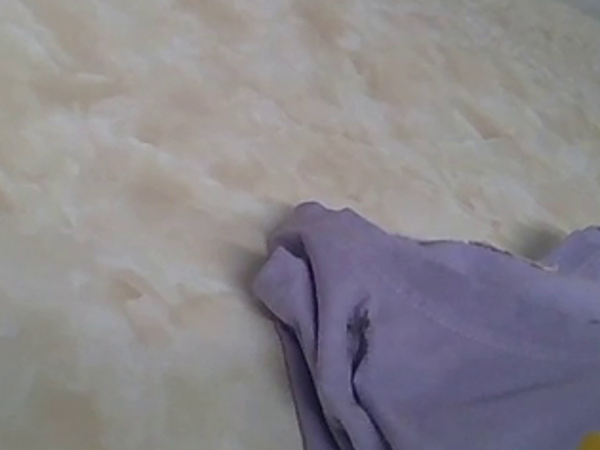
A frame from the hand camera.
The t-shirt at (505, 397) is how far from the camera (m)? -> 0.288 metres.
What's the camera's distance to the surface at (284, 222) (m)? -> 0.334 metres.
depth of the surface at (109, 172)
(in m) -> 0.297 metres.
